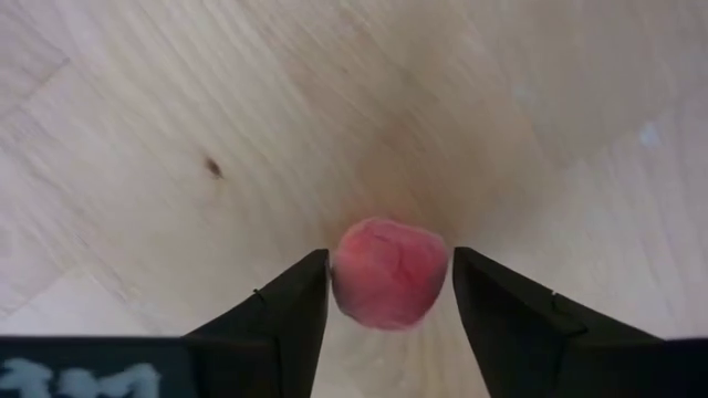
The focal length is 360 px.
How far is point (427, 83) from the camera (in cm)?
9.9
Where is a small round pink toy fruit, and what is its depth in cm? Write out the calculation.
Position in the image: (389, 260)
Edge pixels: (373, 326), (400, 225)
Span in the image = √((400 - 373)² + (326 - 225)²) = 105 px
Actual span ≈ 3.0 cm
Distance from the camera = focal length × actual span / span in the image = 360 × 3.0 / 105 = 10.3 cm
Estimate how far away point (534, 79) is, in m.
0.099
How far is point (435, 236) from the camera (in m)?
0.112
